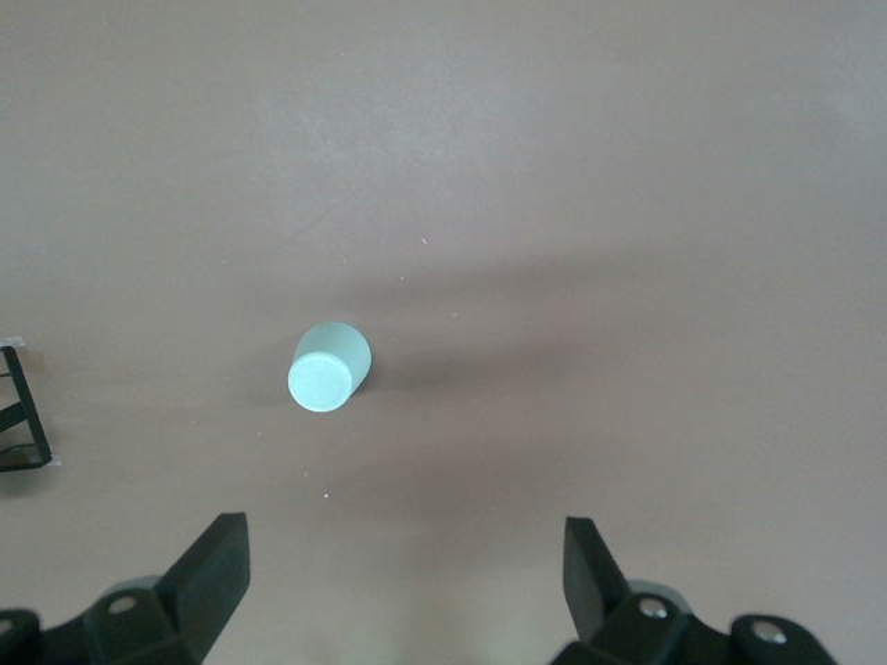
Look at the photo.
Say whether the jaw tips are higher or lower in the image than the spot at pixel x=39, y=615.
higher

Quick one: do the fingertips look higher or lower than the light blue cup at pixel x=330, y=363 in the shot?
lower

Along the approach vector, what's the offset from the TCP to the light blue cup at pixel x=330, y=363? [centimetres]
30.5 cm

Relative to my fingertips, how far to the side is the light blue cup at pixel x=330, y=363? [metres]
left by 0.087 m

